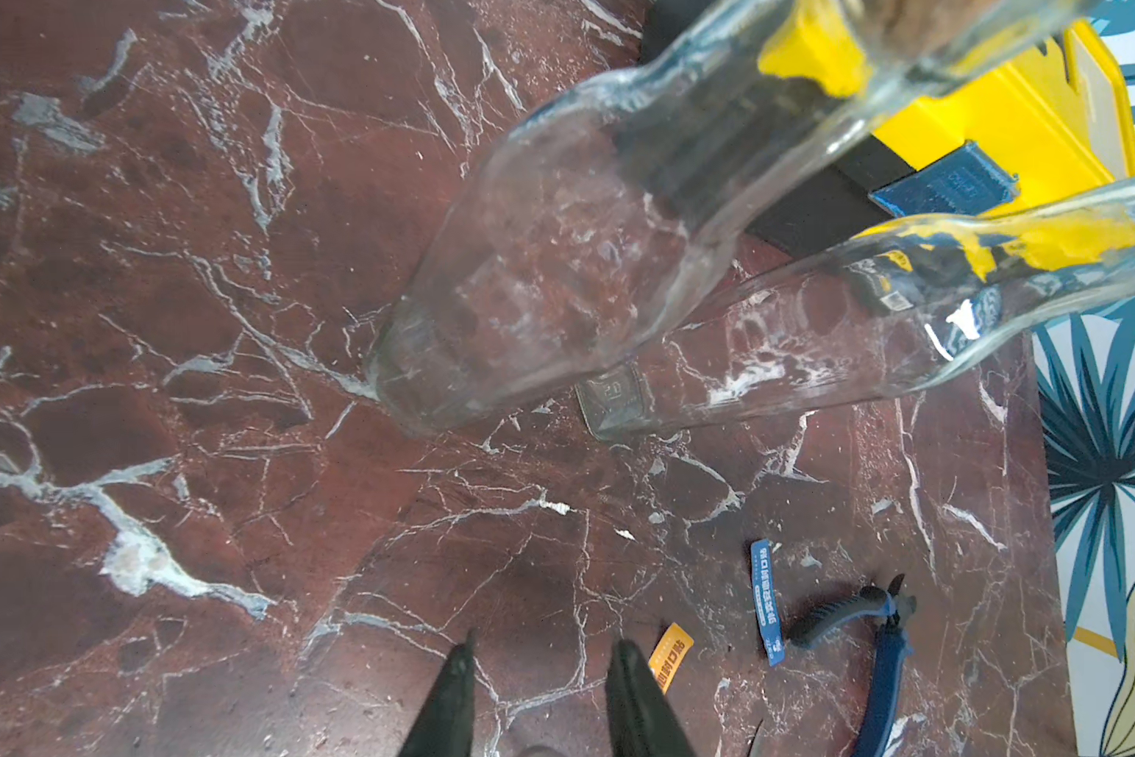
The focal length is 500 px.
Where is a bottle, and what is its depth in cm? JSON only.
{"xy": [889, 312], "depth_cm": 15.6}
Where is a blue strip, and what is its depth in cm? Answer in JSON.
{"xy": [761, 572], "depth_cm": 36.6}
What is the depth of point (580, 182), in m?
0.091
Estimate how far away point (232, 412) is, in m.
0.230
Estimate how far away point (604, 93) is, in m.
0.089
